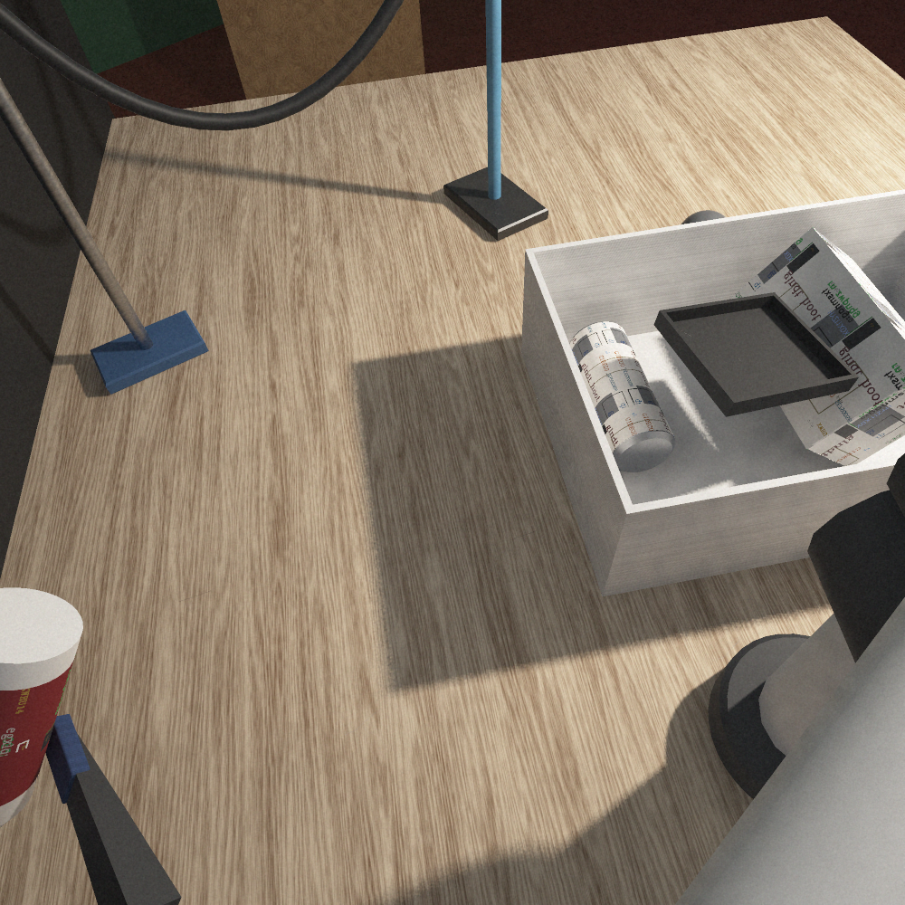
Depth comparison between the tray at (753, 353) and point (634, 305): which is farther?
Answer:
Point (634, 305)
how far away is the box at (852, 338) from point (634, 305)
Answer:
184 millimetres
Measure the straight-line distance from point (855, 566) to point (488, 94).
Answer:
591 millimetres
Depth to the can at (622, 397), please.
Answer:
543 millimetres
